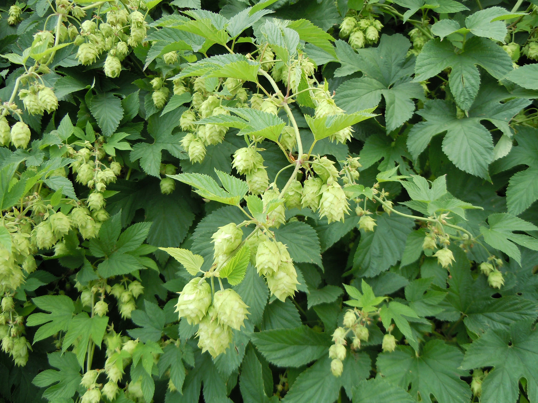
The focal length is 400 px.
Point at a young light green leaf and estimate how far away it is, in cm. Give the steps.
Pixel: (186, 259)
Edge pixels: (159, 248), (200, 267)
Apparent span = √((200 − 159)² + (267 − 248)²) = 45 px
Real span ≈ 3.8 cm
Depth = focal length × real span ÷ apparent span = 400 × 3.8 ÷ 45 = 33.8 cm
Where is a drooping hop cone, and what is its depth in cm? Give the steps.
Pixel: (194, 301)
Edge pixels: (187, 321), (199, 279)
Apparent span = √((199 − 187)² + (321 − 279)²) = 44 px
Real span ≈ 3.4 cm
Depth = focal length × real span ÷ apparent span = 400 × 3.4 ÷ 44 = 30.9 cm
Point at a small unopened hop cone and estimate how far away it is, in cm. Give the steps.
Pixel: (213, 335)
Edge pixels: (209, 308), (217, 354)
Apparent span = √((217 − 209)² + (354 − 308)²) = 47 px
Real span ≈ 3.6 cm
Depth = focal length × real span ÷ apparent span = 400 × 3.6 ÷ 47 = 30.6 cm
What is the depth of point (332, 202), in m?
0.333
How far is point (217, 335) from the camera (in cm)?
31.1
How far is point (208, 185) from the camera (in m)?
0.326
